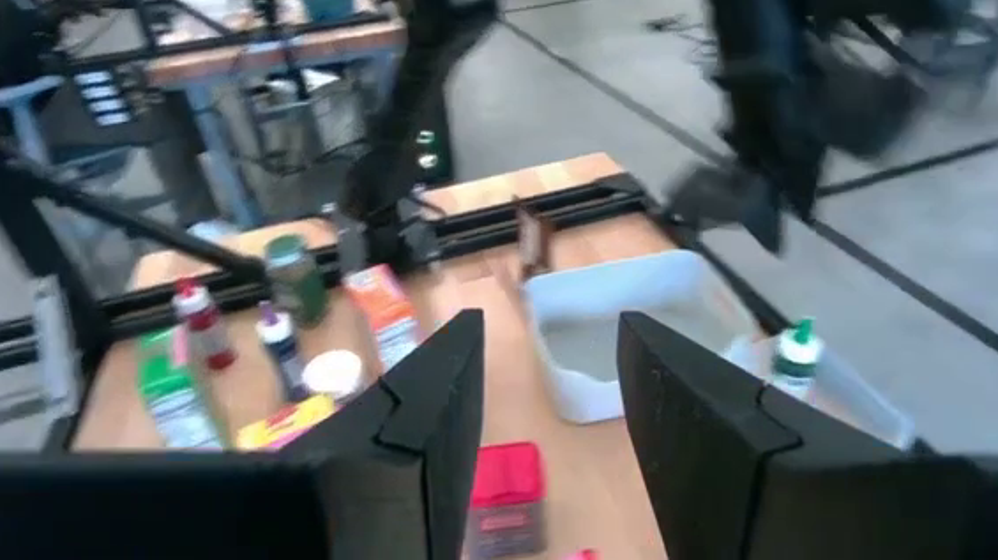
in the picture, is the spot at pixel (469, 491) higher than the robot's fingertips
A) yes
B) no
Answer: B
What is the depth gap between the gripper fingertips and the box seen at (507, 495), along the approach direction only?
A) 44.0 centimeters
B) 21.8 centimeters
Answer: B
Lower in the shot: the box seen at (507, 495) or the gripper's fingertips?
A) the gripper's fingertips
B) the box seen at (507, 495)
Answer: B
